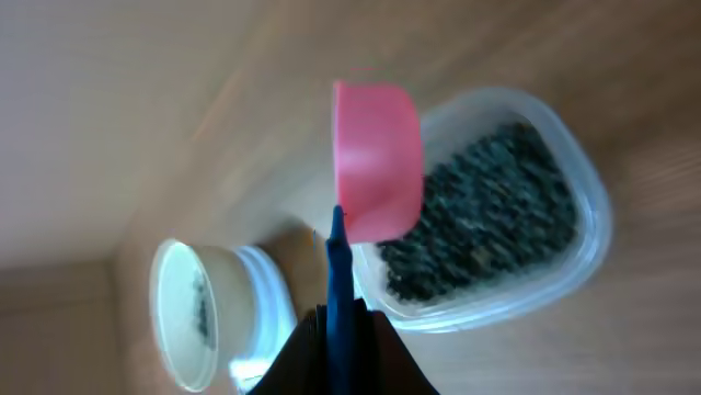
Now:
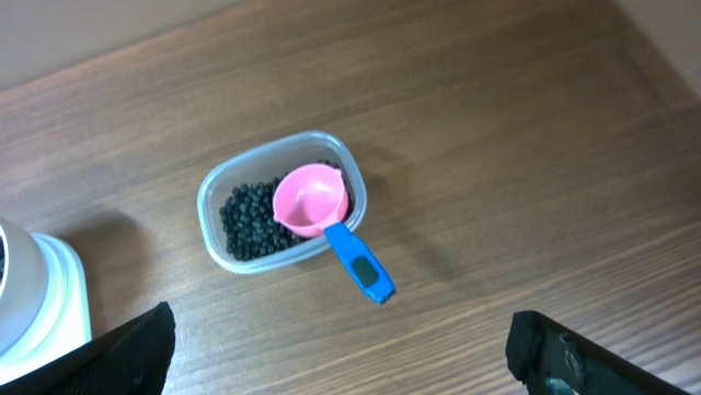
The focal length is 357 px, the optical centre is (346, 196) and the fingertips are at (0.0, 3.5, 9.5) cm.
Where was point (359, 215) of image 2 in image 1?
[587, 258]
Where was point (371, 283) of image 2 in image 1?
out of view
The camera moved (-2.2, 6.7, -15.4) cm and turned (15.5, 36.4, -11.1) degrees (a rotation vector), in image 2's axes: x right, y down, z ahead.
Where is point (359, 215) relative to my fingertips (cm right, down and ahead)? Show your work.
In image 1: (587, 258)
Lens distortion: small
Without the rotation = (587, 258) rotated by (-15.5, -36.4, 11.1) degrees = (316, 369)
Disparity in y = 369 − 215 = 154 px
Pixels from centre = 369 − 196 = 173 px
Depth = (focal length × move down − pixels from centre × move ahead) / disparity = (357 × 6.7 − 173 × (-15.4)) / 154 = (2391.9 − (-2664.2)) / 154 = 5056.1 / 154 = 32.8 cm
Right of the camera = (x − centre x) × depth / focal length = (359 − 346) × 32.8 / 357 = 1.2 cm
Down from the camera = (y − centre y) × depth / focal length = (215 − 196) × 32.8 / 357 = 1.7 cm
From the fingertips = (right, down, depth) − fingertips = (1.2, 1.7, 32.8) − (0.0, 3.5, 9.5) = (1.2, -1.8, 23.3) cm
Between the fingers? no
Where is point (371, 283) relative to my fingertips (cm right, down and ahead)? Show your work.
In image 1: out of view, so can't triangulate
Estimated depth ≈ 28.4 cm
Right of the camera = (x − centre x) × depth / focal length = (371 − 346) × 28.4 / 357 = 2.0 cm
Down from the camera = (y − centre y) × depth / focal length = (283 − 196) × 28.4 / 357 = 6.9 cm
From the fingertips = (right, down, depth) − fingertips = (2.0, 6.9, 28.4) − (0.0, 3.5, 9.5) = (2.0, 3.4, 18.9) cm
Between the fingers? no
